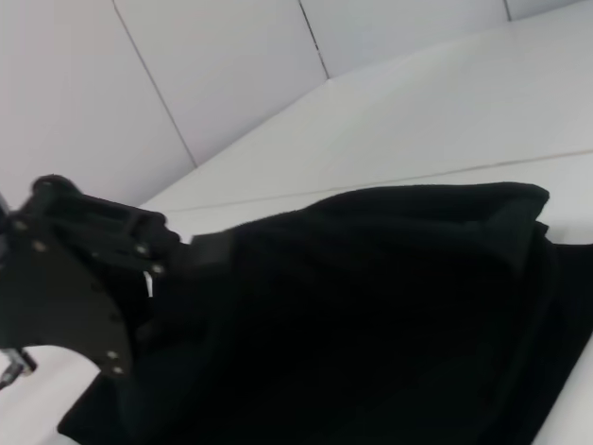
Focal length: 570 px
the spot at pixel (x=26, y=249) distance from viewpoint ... 10.6 in
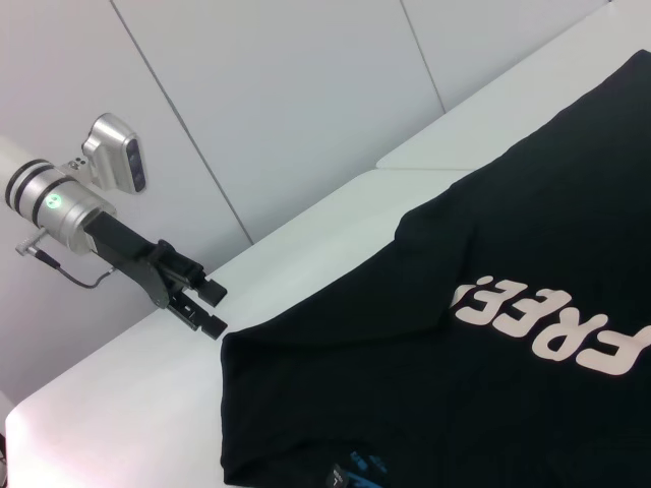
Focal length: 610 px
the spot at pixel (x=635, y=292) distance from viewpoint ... 16.1 in
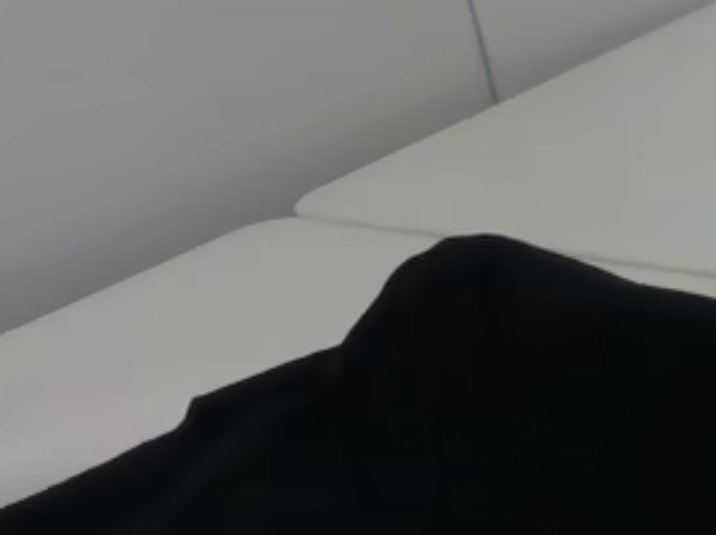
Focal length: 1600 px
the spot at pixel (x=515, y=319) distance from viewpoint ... 23.2 in
